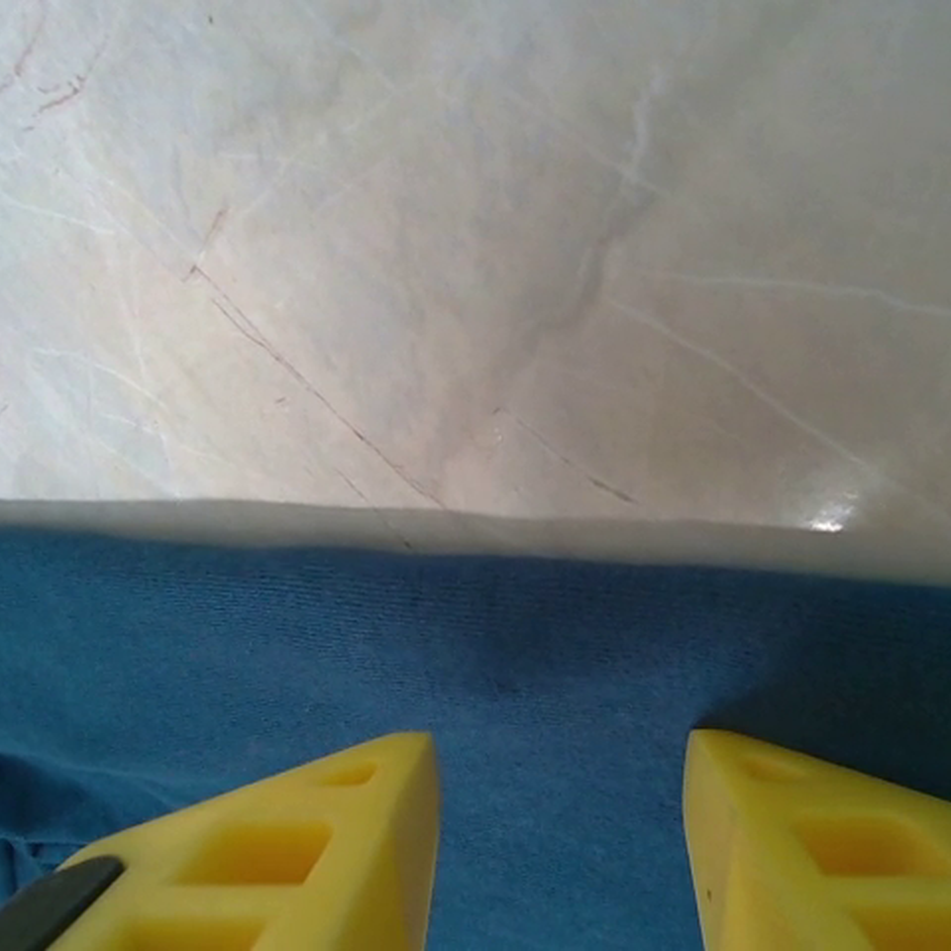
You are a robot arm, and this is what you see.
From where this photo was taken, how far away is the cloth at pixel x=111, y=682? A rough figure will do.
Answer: 149mm
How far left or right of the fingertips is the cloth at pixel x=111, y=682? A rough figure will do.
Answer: left 86mm
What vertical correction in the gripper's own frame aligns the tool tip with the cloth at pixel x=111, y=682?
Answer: down 29mm
